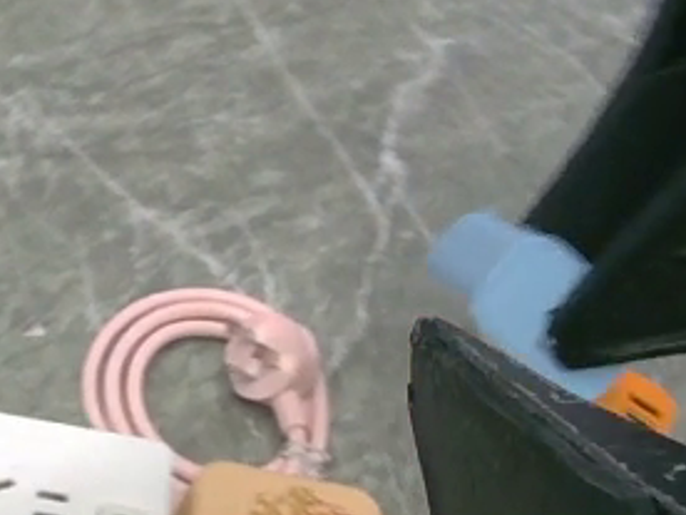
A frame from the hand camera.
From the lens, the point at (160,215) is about 0.459 m away.
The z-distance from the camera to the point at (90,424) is 0.363 m.
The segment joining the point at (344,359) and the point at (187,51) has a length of 0.221 m.
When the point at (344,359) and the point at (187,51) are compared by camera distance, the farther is the point at (187,51).
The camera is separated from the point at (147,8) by 0.572 m.
